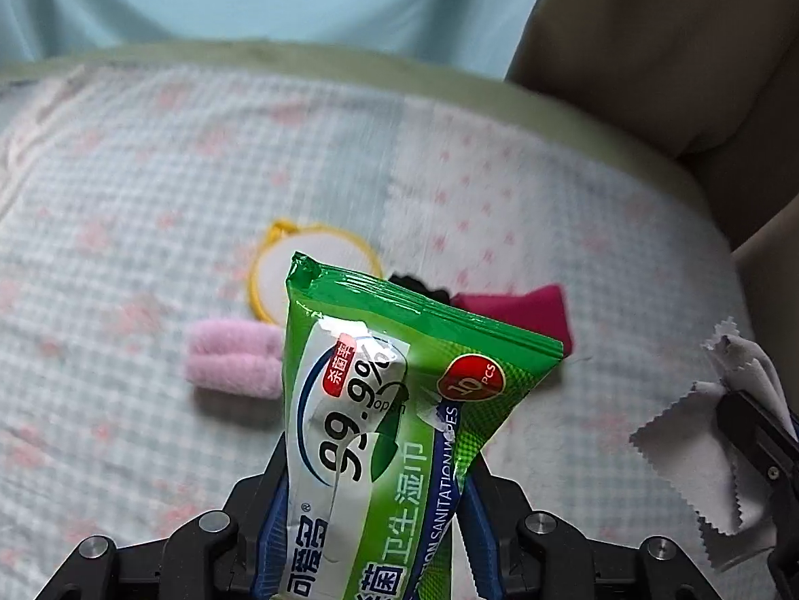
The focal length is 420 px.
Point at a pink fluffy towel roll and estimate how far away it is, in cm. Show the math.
Position in the image: (233, 356)
Edges: (231, 393), (240, 319)
Apparent size = √((240 − 231)² + (393 − 319)²) = 75 px
Actual size ≈ 5.0 cm
Distance from the camera = focal length × actual size ÷ apparent size = 420 × 5.0 ÷ 75 = 28.0 cm
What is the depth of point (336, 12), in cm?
59.2
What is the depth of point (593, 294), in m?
0.38
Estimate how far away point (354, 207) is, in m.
0.37
